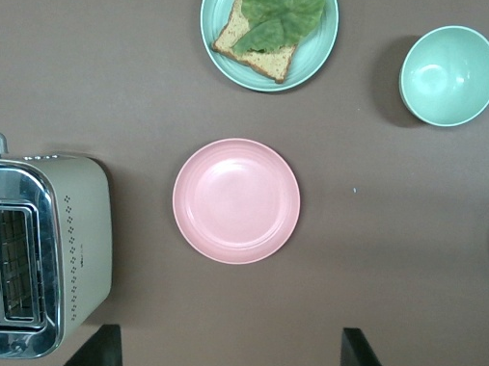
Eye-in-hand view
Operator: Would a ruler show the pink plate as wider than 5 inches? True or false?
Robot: True
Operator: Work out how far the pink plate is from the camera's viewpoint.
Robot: Its depth is about 23.7 inches.
